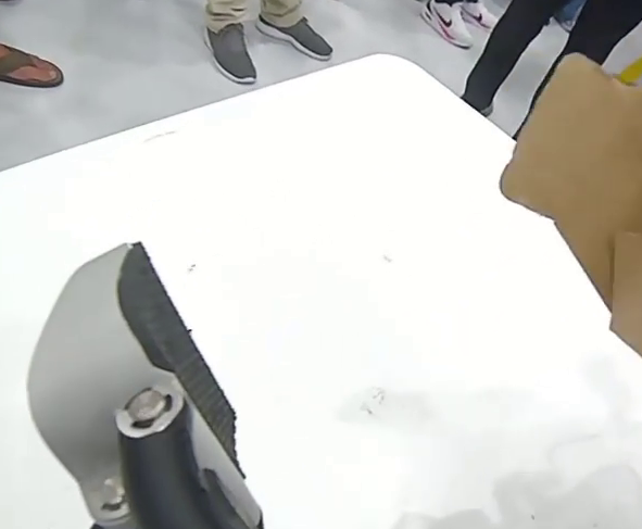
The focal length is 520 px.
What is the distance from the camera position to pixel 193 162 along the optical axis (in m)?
0.490

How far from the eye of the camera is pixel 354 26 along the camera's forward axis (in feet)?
7.156

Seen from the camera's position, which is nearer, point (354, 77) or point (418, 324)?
point (418, 324)

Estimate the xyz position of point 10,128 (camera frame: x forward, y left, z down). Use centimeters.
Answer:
(140.1, 73.0, -32.4)

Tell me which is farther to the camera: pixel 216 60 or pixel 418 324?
pixel 216 60

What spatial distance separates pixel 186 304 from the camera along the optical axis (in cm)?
40.1

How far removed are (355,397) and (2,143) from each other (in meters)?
1.295

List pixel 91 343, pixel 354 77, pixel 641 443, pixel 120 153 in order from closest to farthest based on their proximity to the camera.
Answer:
pixel 91 343 → pixel 641 443 → pixel 120 153 → pixel 354 77

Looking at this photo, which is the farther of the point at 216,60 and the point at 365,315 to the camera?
the point at 216,60

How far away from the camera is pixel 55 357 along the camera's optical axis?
0.091 meters

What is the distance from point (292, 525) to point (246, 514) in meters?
0.265

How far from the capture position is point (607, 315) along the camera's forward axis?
0.482m

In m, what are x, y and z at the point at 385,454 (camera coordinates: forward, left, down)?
(0.358, -0.043, 0.131)

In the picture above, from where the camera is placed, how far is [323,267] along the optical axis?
448 millimetres

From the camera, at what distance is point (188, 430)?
8.2 cm

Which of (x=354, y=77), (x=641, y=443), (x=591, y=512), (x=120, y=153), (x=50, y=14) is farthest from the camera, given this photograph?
(x=50, y=14)

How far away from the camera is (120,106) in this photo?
154.1 centimetres

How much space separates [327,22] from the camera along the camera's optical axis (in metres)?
2.146

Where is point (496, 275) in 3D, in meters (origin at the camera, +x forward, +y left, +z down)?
(0.483, -0.168, 0.011)

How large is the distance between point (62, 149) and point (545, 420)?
1338 millimetres

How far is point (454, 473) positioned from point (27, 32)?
1773 millimetres

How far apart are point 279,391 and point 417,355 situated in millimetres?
112

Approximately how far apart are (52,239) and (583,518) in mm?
435
